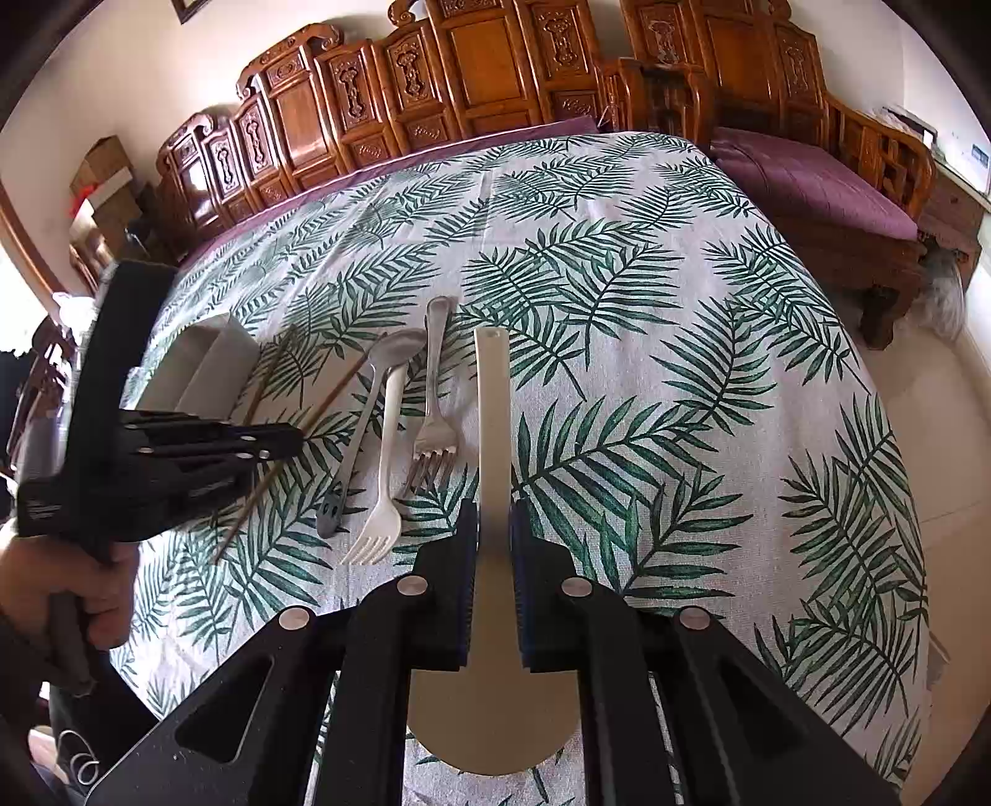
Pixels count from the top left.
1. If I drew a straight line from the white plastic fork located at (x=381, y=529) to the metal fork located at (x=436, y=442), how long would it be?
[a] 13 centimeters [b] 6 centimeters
b
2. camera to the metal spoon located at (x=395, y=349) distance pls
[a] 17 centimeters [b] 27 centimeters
b
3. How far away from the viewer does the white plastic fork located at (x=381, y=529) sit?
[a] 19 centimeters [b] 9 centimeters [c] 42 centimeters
a
